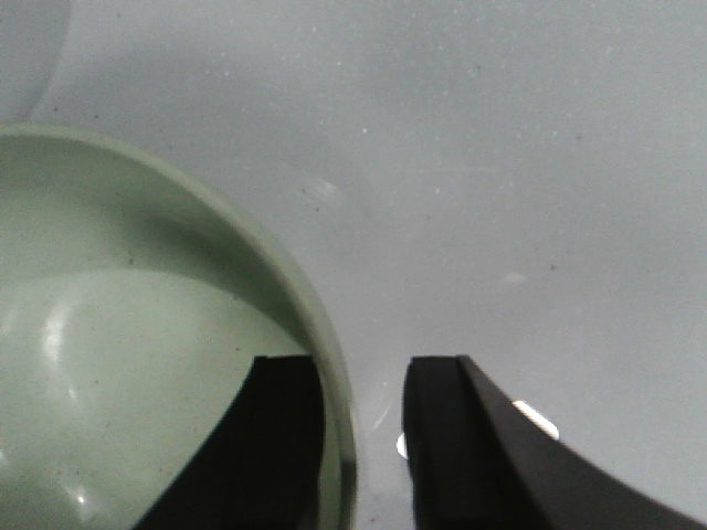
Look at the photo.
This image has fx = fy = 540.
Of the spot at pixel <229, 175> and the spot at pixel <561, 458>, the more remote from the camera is the spot at pixel <229, 175>.
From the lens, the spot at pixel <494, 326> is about 15.3 centimeters away.
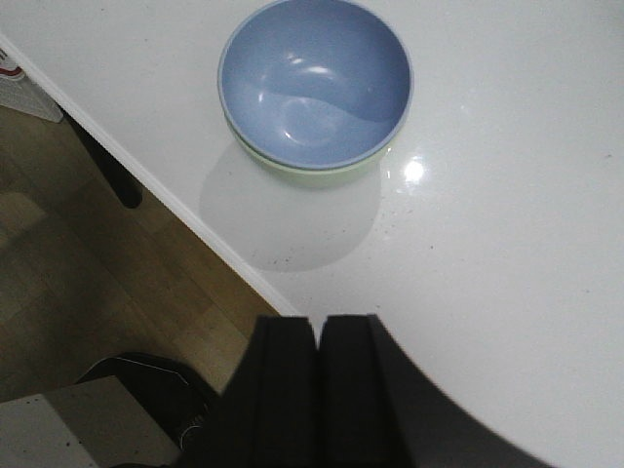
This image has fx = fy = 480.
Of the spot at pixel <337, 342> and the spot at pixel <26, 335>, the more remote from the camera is the spot at pixel <26, 335>.
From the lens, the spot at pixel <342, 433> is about 7.9 centimeters away.
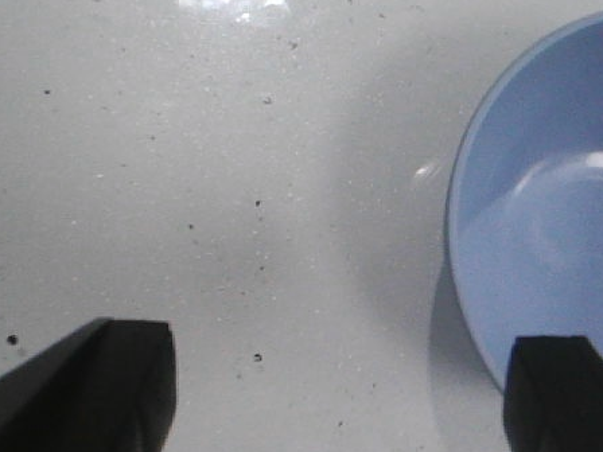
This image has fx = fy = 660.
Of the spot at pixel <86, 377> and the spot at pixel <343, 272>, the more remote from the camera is the spot at pixel <343, 272>.
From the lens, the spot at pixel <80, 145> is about 23.4 centimeters away.
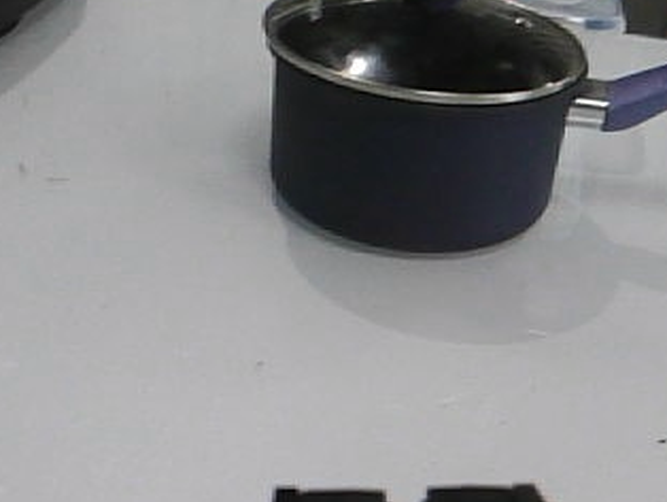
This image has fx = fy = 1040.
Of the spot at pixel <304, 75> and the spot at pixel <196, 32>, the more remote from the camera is the spot at pixel <196, 32>.
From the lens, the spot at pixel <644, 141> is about 69.4 centimeters away.
